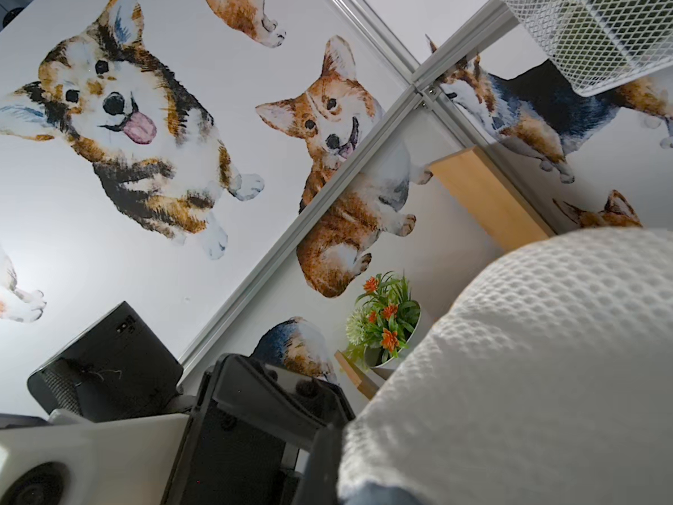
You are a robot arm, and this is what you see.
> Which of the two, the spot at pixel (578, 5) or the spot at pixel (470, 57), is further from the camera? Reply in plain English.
Of the spot at pixel (578, 5) and the spot at pixel (470, 57), the more remote from the camera is the spot at pixel (470, 57).
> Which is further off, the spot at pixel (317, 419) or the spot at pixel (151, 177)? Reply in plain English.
Comparing how far the spot at pixel (317, 419) and the spot at pixel (151, 177) are from the camera, the farther is the spot at pixel (151, 177).
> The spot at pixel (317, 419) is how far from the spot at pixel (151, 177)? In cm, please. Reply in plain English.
The vector from the spot at pixel (151, 177) to the spot at pixel (317, 419) has a length of 59.5 cm.
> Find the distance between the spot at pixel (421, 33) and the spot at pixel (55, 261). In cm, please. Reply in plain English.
A straight line from the spot at pixel (421, 33) to the spot at pixel (55, 261) would be 69.1 cm long.
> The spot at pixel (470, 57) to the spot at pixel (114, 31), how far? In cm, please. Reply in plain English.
From the spot at pixel (470, 57) to the spot at pixel (114, 31) it is 57.2 cm.
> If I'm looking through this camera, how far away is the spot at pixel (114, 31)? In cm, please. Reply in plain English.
From the look of it, the spot at pixel (114, 31) is 60.8 cm from the camera.
